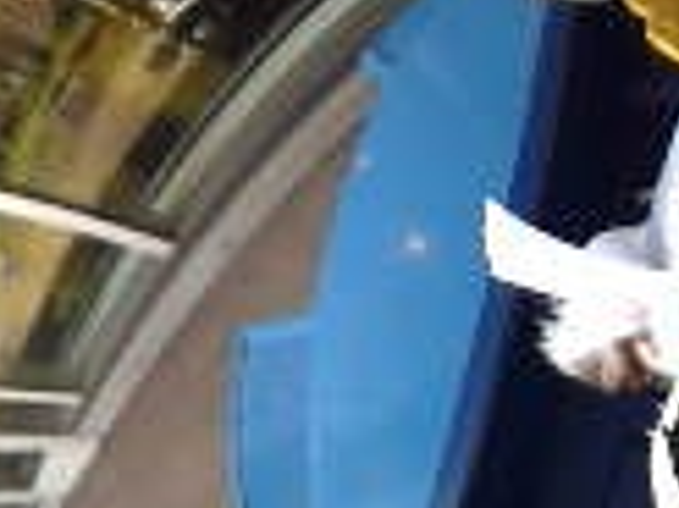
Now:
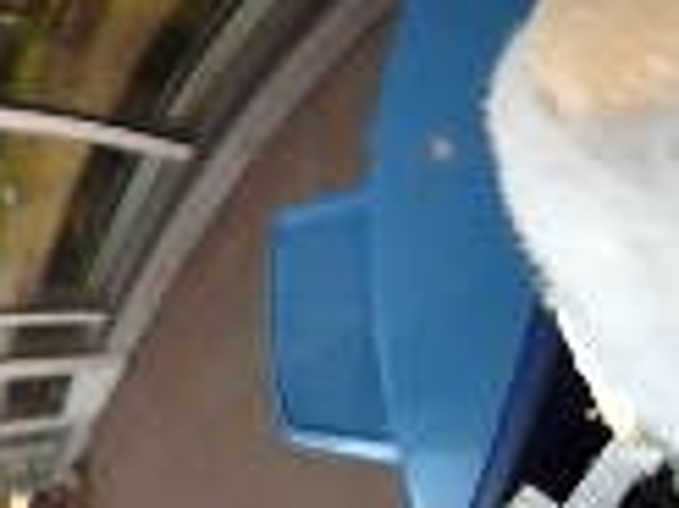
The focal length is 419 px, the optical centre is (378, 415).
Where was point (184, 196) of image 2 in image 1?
[164, 288]
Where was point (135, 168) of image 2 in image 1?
[117, 258]
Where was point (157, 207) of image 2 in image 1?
[137, 297]
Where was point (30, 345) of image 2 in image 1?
[5, 418]
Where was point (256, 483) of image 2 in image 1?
out of view
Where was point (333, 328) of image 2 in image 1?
[292, 443]
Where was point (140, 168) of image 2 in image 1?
[123, 259]
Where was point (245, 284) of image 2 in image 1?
[218, 380]
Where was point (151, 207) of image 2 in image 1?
[131, 297]
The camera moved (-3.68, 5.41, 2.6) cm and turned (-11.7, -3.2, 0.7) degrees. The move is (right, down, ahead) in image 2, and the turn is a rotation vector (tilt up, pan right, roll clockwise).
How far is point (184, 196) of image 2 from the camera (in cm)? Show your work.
Same point in image 1: (164, 288)
Lens distortion: too large to triangulate
Depth by eye: about 143.2 cm
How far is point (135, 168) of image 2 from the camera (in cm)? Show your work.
Same point in image 1: (117, 258)
Lens distortion: too large to triangulate
Depth by eye: about 141.5 cm
